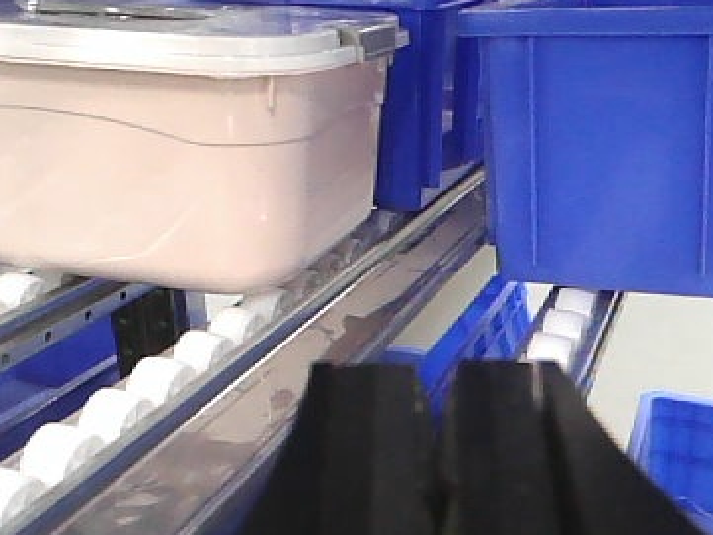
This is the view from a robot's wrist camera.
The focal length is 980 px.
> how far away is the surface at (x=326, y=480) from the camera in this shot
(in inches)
approximately 3.7 inches
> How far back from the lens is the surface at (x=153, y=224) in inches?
approximately 22.0 inches
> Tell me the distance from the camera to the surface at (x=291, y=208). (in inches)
approximately 21.8 inches
